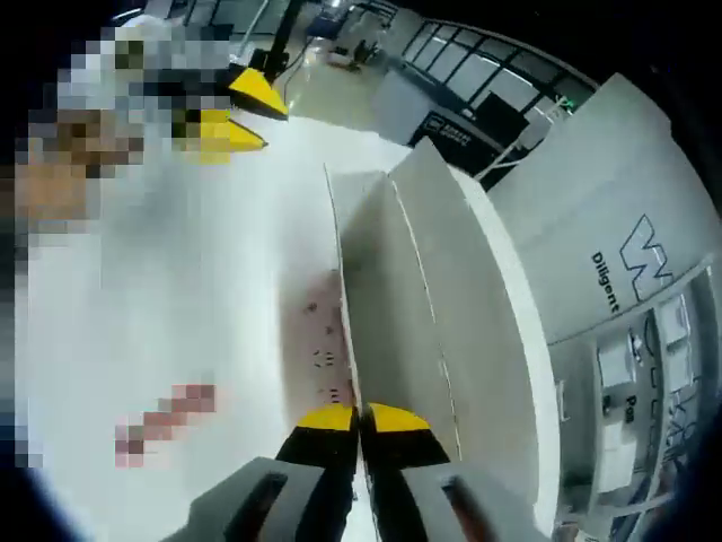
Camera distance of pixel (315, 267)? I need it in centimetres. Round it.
30 cm, roughly.

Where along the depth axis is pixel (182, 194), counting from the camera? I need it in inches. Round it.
10 in or so.

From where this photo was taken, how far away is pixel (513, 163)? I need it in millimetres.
Pixel (513, 163) sits about 1631 mm away.

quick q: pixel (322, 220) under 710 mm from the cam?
yep

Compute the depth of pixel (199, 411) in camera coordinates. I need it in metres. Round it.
Maybe 0.17 m.

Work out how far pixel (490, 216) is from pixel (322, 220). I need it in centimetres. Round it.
It comes to 54 cm.

